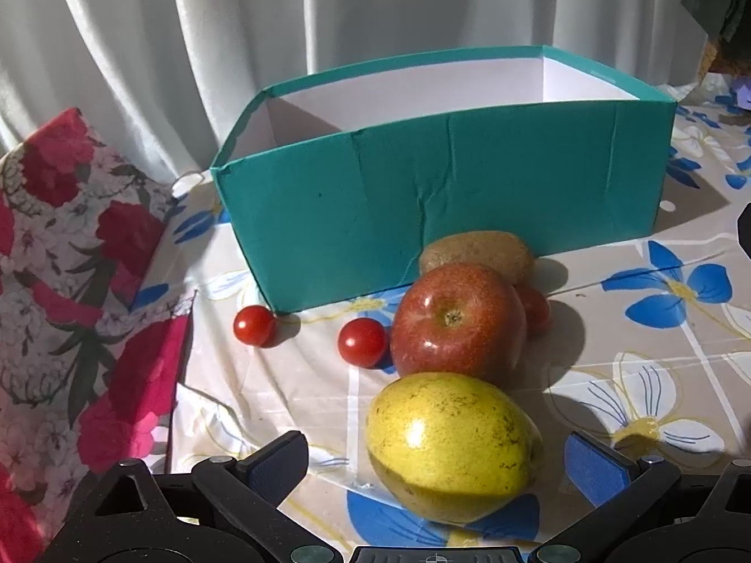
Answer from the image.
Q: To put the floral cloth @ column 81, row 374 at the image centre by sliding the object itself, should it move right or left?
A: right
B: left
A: A
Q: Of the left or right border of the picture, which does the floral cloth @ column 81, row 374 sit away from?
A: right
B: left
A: A
